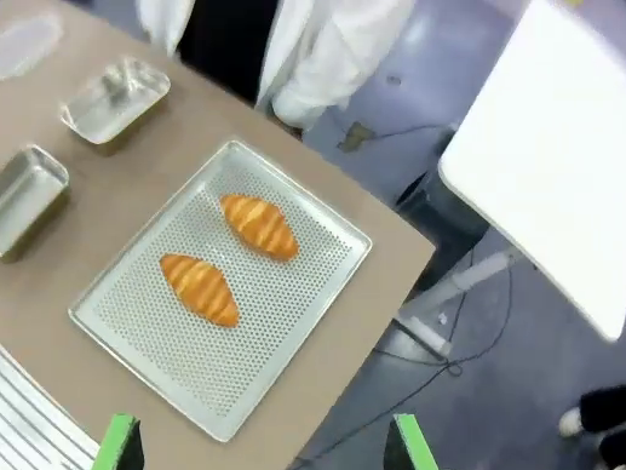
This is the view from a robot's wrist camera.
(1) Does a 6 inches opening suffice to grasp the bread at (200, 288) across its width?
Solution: yep
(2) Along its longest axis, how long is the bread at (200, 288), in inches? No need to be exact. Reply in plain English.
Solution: Around 6 inches long.
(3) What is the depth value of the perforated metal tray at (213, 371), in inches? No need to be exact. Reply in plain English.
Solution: The depth is 25 inches.
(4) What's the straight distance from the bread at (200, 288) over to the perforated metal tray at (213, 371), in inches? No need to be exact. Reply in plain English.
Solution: Somewhere around 5 inches.
